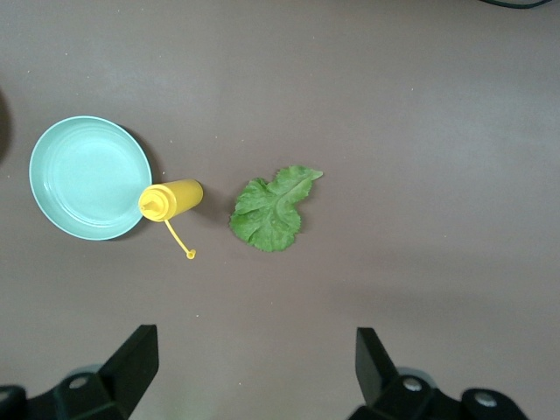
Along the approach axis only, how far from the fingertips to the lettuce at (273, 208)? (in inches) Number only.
15
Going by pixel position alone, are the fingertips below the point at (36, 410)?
no
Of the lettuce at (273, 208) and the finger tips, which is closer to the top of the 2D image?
the lettuce at (273, 208)
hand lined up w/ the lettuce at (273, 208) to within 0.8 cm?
no
